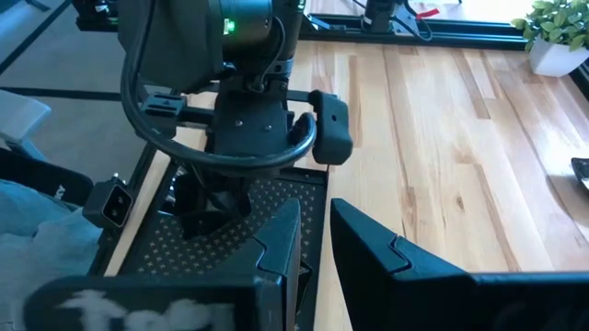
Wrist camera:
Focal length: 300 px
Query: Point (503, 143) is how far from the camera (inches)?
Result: Somewhere near 18.6in.
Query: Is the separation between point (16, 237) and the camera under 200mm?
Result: Nope.
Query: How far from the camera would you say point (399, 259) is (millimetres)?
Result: Depth: 65mm.
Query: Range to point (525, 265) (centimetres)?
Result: About 36.0cm.
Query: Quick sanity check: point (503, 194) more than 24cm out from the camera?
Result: Yep.
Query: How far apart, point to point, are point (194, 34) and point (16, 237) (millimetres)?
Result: Approximately 521mm.
